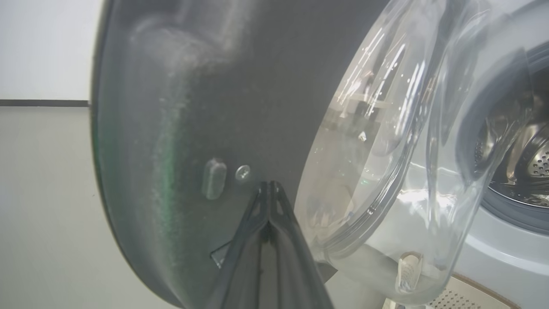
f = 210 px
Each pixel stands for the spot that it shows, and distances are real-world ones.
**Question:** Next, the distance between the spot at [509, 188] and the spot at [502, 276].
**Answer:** 18.6 centimeters

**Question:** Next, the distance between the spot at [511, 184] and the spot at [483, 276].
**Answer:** 20.7 centimeters

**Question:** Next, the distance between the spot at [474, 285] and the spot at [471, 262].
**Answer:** 5.1 centimeters

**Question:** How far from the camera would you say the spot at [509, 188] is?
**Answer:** 35.5 centimeters

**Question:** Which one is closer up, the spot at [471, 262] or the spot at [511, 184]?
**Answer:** the spot at [511, 184]

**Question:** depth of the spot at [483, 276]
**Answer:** 40.8 centimeters

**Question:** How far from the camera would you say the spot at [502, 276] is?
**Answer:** 38.6 centimeters

